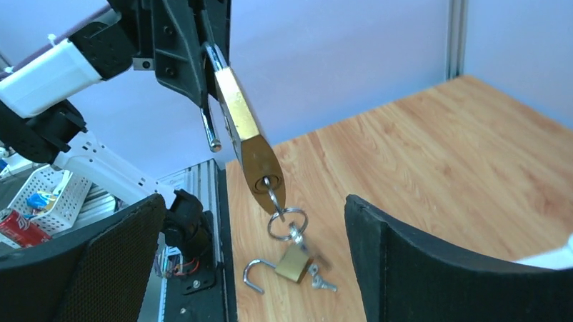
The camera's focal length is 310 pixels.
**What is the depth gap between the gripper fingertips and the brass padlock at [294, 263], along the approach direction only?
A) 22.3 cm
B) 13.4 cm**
B)

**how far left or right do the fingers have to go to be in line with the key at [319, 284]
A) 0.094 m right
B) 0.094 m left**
A)

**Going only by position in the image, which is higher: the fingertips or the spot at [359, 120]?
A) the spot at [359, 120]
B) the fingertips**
A)

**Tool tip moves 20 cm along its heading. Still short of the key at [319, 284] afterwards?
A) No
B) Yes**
A)

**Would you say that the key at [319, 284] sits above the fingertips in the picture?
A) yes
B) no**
B)

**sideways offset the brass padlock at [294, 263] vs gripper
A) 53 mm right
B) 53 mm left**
A)

